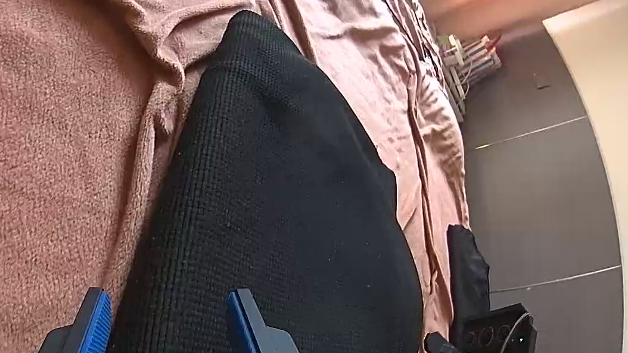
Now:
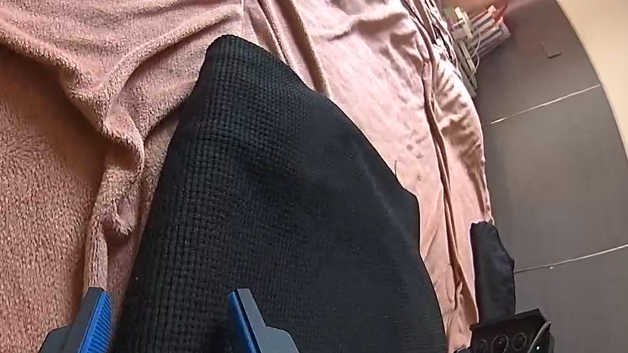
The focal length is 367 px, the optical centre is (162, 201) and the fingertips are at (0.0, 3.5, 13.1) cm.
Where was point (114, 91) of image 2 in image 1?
[165, 32]
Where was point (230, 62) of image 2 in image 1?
[247, 28]
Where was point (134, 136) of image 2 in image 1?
[178, 64]
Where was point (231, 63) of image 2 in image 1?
[248, 28]
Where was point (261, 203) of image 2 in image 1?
[267, 145]
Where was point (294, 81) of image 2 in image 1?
[295, 52]
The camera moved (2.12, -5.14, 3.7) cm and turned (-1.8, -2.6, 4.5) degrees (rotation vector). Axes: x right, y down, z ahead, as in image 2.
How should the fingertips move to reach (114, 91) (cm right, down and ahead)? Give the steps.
In image 1: (165, 32)
Lens distortion: too large to triangulate
Depth by eye ≈ 13.9 cm
Right of the camera ≈ -1.9 cm
Down from the camera ≈ -4.3 cm
From the fingertips = (right, down, depth) − fingertips = (-1.9, -4.3, 13.9) − (0.0, 3.5, 13.1) = (-1.9, -7.8, 0.8) cm
Between the fingers? no
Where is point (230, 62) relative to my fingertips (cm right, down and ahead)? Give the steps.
In image 1: (247, 28)
Lens distortion: too large to triangulate
Depth by eye ≈ 15.8 cm
Right of the camera ≈ 3.1 cm
Down from the camera ≈ -6.4 cm
From the fingertips = (right, down, depth) − fingertips = (3.1, -6.4, 15.8) − (0.0, 3.5, 13.1) = (3.1, -9.9, 2.7) cm
Between the fingers? no
